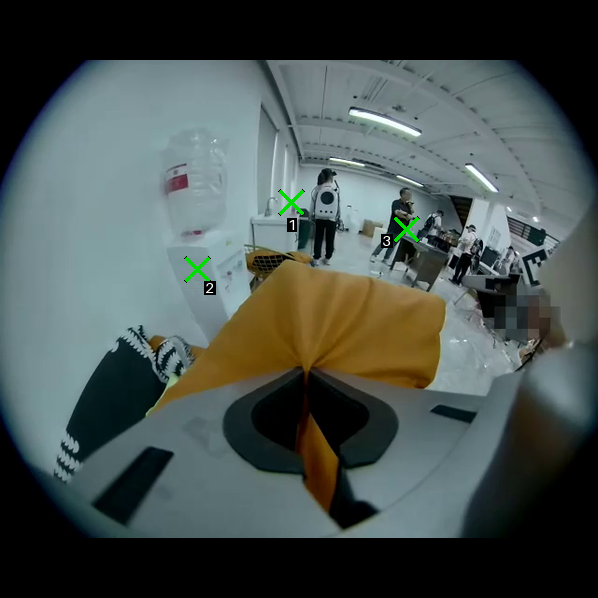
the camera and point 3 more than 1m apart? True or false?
true

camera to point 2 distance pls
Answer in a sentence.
Point 2 has a depth from the camera of 0.54m.

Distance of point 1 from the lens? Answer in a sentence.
The camera is separated from point 1 by 3.54m.

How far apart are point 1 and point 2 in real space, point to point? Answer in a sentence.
distance from point 1 to point 2 is roughly 3.98m

